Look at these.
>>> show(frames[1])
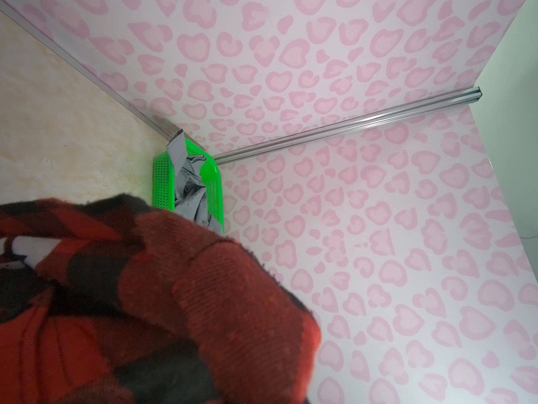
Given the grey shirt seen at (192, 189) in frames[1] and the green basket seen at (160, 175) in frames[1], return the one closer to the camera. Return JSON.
{"value": "green basket"}
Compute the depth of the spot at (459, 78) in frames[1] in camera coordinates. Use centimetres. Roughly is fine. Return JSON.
{"value_cm": 66}
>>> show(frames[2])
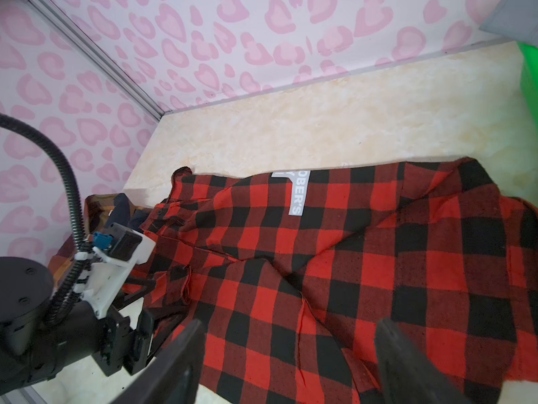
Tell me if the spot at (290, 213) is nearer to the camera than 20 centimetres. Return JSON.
{"value": false}
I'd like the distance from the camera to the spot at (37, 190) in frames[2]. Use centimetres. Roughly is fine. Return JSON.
{"value_cm": 62}
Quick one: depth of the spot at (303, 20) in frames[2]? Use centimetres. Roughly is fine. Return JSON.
{"value_cm": 45}
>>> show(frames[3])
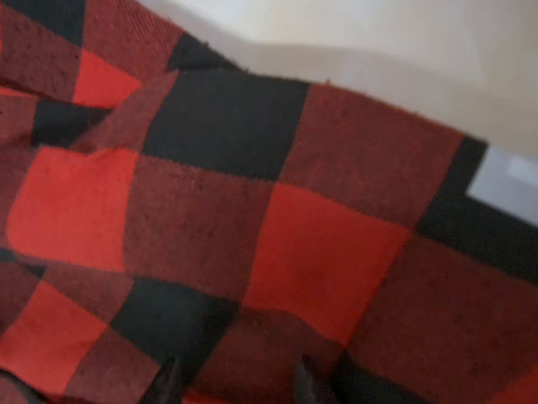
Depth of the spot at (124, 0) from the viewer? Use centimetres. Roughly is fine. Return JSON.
{"value_cm": 10}
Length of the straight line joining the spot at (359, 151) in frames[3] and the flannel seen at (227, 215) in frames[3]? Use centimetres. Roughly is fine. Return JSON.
{"value_cm": 4}
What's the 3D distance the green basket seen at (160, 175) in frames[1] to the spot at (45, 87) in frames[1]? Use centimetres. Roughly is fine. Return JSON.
{"value_cm": 27}
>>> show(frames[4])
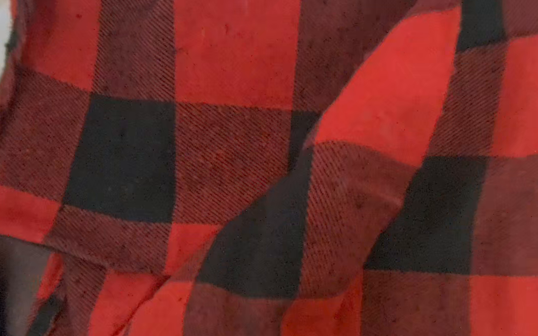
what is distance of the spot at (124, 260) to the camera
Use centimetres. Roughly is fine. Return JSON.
{"value_cm": 12}
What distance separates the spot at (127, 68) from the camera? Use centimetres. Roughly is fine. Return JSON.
{"value_cm": 13}
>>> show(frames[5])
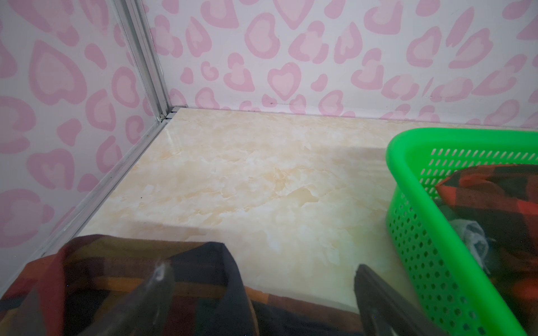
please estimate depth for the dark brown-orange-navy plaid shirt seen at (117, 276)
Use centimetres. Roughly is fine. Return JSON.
{"value_cm": 15}
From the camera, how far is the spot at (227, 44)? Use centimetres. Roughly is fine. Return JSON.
{"value_cm": 38}
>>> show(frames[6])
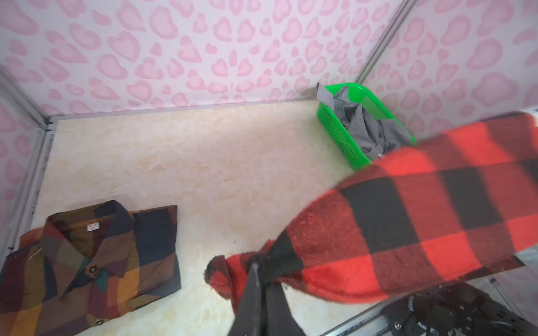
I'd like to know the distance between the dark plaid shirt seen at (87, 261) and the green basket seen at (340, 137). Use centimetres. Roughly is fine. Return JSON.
{"value_cm": 75}
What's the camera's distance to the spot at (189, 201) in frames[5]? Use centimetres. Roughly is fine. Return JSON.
{"value_cm": 25}
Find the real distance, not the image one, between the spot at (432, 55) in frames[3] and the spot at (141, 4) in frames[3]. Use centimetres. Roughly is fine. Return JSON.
{"value_cm": 9}
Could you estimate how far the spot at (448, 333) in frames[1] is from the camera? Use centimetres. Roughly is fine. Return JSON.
{"value_cm": 59}
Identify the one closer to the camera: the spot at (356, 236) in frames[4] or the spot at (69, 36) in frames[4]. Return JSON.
{"value": "spot at (356, 236) in frames[4]"}
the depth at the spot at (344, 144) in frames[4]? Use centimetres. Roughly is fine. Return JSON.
{"value_cm": 8}
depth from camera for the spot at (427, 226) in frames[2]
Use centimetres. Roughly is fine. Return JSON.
{"value_cm": 27}
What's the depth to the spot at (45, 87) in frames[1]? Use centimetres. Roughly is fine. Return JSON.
{"value_cm": 42}
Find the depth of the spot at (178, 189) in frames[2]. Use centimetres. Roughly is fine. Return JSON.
{"value_cm": 54}
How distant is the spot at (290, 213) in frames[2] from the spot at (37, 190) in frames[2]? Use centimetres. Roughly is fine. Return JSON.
{"value_cm": 66}
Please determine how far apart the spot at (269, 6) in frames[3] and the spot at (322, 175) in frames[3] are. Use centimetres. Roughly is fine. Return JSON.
{"value_cm": 6}
